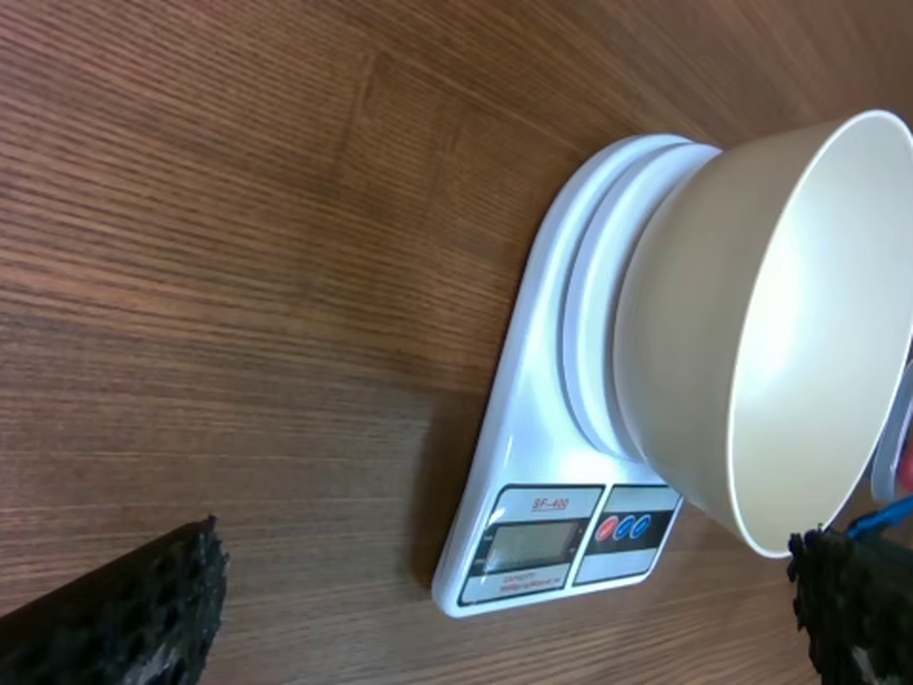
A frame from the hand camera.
The range from the camera to the white bowl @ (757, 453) is 11 in.
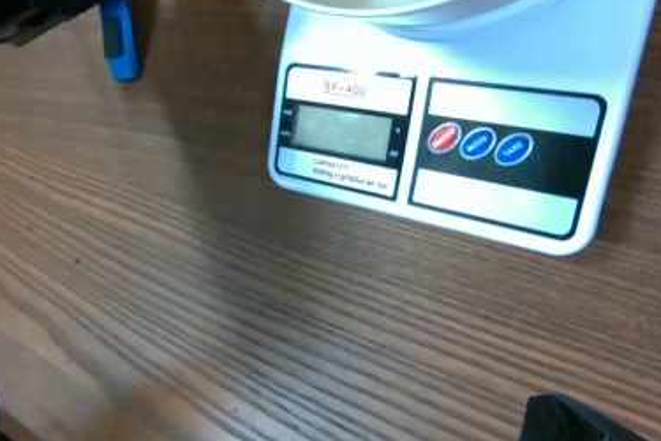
The range from the camera to the white scale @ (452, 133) is 9 in.
